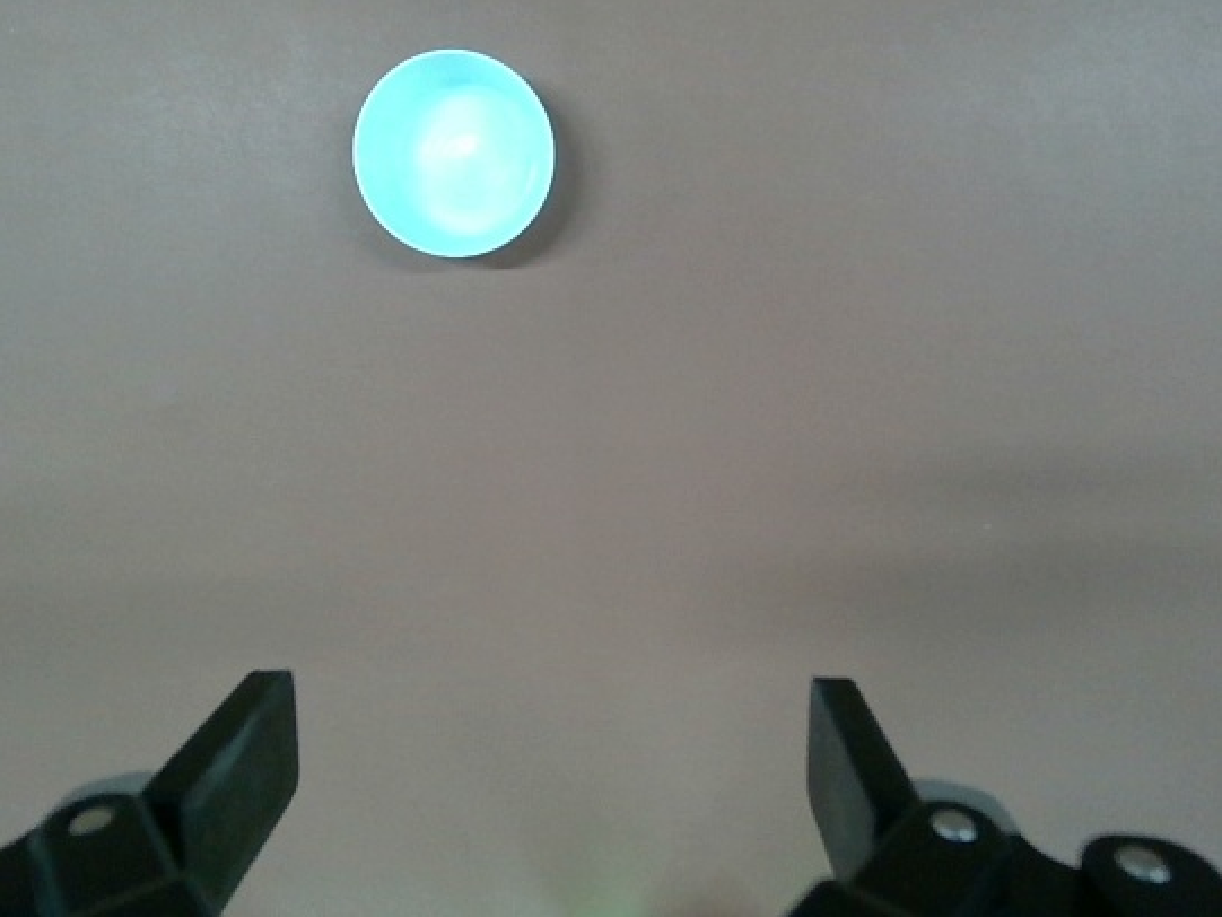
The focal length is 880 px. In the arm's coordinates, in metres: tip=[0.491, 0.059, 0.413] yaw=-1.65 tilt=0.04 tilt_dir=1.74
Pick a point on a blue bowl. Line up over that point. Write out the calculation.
Blue bowl: at (457, 150)
Spot straight below the gripper: (622, 390)
Gap right in the image: about -0.102 m
Gap up in the image: about 0.154 m
Image right, in the arm's axes = (cos(yaw), sin(yaw)) = (cos(-1.65), sin(-1.65)) = (-0.079, -0.997)
Image up, in the arm's axes = (-sin(yaw), cos(yaw)) = (0.997, -0.079)
Move = gap right * image right + gap up * image up = -0.102 * (-0.079, -0.997) + 0.154 * (0.997, -0.079) = (0.162, 0.090) m
New position = tip + move = (0.491, 0.059) + (0.162, 0.090) = (0.653, 0.149) m
Length of the move = sqrt(0.162^2 + 0.090^2) = 0.185 m
Lined up before moving (within 0.02 m)? 0.185 >= 0.02, so no
